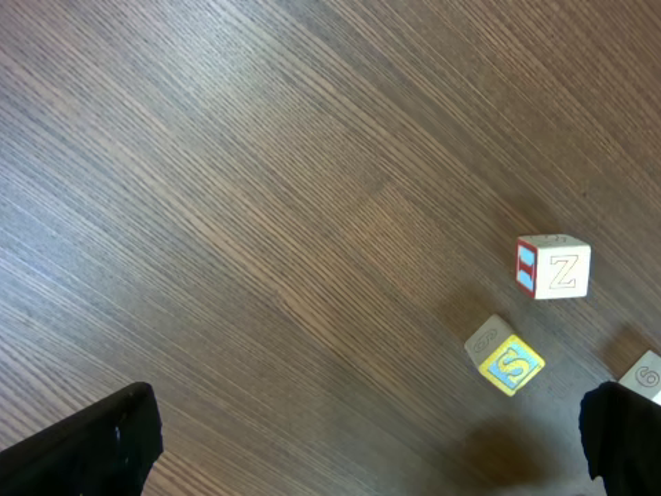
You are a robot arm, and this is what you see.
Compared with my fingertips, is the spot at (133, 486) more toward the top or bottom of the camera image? Bottom
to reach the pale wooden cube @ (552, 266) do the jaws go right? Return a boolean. True
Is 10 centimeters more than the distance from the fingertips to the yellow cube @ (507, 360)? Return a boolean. False
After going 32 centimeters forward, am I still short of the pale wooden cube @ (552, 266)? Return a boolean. False
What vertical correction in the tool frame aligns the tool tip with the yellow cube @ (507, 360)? Down 9.6 centimeters
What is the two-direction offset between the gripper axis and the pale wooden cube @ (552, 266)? Right 9.5 centimeters, down 4.4 centimeters
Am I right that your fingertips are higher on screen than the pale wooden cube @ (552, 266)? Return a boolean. False
